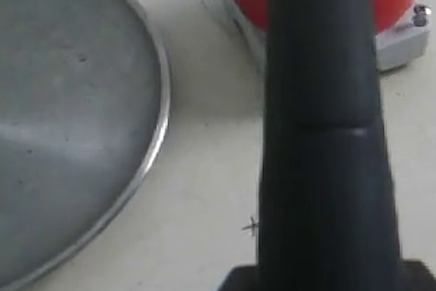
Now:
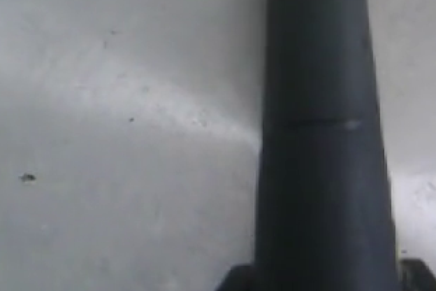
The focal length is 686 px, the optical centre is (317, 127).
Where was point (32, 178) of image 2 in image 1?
out of view
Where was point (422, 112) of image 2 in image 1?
[37, 83]
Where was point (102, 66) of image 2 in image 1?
out of view
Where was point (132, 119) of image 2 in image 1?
out of view
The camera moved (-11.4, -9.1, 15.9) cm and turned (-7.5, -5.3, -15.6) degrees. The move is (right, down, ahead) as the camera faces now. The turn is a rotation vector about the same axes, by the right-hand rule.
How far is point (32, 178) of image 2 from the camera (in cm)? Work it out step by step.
Match in image 1: out of view, so can't triangulate
Depth ≈ 15.7 cm
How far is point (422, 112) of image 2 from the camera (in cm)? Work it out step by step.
Match in image 1: (37, 83)
Lens distortion: small
With the camera's turn undone = (37, 83) rotated by (7.5, 5.3, 15.6) degrees = (136, -70)
Disparity in x = 136 − 422 = -286 px
Pixels from centre = 136 − 317 = -181 px
Depth = (focal length × move right − pixels from centre × move ahead) / disparity = (686 × (-11.4) − (-181) × 15.9) / (-286) = (-7820.4 − (-2877.9)) / (-286) = -4942.5 / (-286) = 17.3 cm
